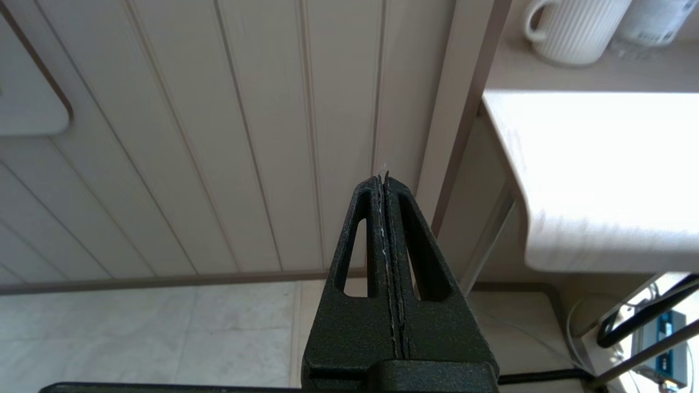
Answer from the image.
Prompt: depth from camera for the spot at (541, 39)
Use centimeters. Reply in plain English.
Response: From where the picture was taken, the spot at (541, 39) is about 47.5 cm away.

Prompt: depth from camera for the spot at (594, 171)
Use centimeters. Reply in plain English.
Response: From where the picture was taken, the spot at (594, 171) is about 33.7 cm away.

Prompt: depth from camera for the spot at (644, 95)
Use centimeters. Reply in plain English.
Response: From where the picture was taken, the spot at (644, 95) is about 41.7 cm away.

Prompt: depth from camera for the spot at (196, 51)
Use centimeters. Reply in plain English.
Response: From where the picture was taken, the spot at (196, 51) is about 57.0 cm away.

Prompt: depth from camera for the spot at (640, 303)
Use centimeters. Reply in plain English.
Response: From where the picture was taken, the spot at (640, 303) is about 98.0 cm away.

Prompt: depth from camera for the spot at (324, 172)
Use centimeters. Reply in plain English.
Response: From where the picture was taken, the spot at (324, 172) is about 77.7 cm away.

